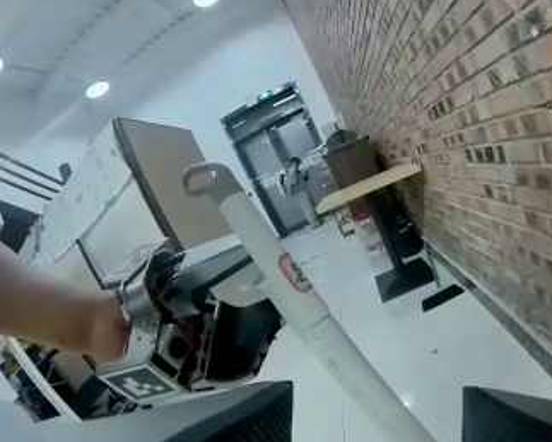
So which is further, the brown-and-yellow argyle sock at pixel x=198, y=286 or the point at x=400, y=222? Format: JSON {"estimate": null}
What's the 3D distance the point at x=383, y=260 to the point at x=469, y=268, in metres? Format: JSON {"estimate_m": 0.90}
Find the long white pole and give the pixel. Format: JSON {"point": [286, 277]}
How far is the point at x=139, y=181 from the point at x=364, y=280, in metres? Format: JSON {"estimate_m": 1.71}
